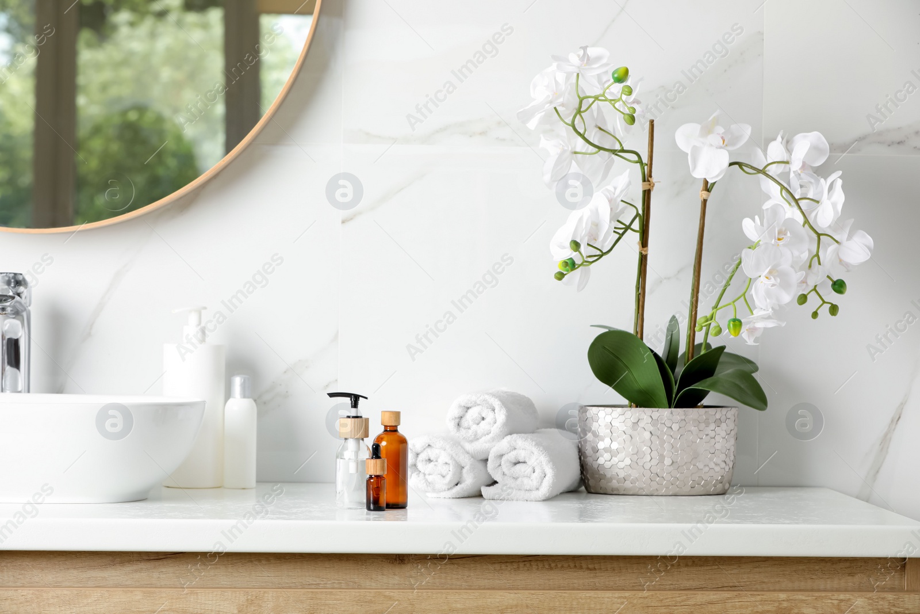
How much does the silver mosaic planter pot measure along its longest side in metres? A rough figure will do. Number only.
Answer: 0.2
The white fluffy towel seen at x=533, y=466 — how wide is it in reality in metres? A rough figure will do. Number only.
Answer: 0.1
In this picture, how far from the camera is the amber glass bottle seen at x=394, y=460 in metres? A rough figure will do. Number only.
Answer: 1.4
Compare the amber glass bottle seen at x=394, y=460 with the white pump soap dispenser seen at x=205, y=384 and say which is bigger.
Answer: white pump soap dispenser
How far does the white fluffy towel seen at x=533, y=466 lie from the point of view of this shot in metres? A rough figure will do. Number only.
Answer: 1.4
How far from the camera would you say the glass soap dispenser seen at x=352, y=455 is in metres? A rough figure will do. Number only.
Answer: 1.4
